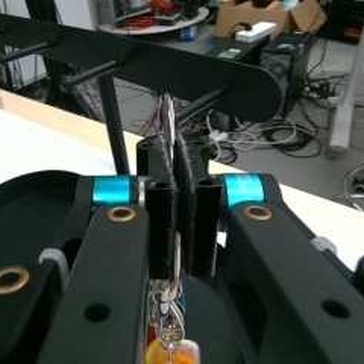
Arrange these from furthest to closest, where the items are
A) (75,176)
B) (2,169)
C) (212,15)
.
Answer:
1. (212,15)
2. (2,169)
3. (75,176)

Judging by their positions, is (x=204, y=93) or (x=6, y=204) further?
(x=6, y=204)

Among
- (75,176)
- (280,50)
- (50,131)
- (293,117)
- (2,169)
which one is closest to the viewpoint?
(75,176)

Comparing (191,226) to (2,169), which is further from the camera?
(2,169)

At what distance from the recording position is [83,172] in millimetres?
401

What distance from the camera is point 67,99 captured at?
140.0 cm

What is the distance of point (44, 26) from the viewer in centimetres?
21.3

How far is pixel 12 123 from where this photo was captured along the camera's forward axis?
1.653 ft

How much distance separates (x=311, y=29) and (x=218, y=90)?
237.9 cm

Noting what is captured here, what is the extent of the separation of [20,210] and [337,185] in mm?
1268

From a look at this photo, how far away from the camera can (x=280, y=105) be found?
0.464 feet

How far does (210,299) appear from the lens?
267 mm

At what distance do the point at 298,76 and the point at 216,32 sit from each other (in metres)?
1.310

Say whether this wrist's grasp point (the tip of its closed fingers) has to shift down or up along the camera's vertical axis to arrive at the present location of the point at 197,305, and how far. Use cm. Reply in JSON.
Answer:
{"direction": "down", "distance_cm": 9.1}

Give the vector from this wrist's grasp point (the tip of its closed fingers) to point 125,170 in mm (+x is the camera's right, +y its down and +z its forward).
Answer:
(-43, -16, 157)

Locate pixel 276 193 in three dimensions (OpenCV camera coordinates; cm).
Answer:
(2.5, 0.3, 9.2)

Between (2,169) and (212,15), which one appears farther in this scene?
(212,15)

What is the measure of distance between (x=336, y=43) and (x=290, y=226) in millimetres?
2855

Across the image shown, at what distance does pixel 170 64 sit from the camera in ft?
0.543

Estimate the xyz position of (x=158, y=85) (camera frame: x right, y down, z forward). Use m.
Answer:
(-0.013, -0.051, 0.175)

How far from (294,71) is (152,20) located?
60.99 inches

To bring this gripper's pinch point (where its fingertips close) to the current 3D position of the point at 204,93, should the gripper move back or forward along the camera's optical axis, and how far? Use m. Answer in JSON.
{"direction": "forward", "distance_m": 0.048}

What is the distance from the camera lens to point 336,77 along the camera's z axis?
195.8 centimetres

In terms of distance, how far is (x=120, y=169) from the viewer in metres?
0.268

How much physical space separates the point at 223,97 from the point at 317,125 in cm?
167.2

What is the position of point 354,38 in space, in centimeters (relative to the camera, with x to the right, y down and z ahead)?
(121.5, -102.2, 248.7)

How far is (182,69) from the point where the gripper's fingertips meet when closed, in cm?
8.0
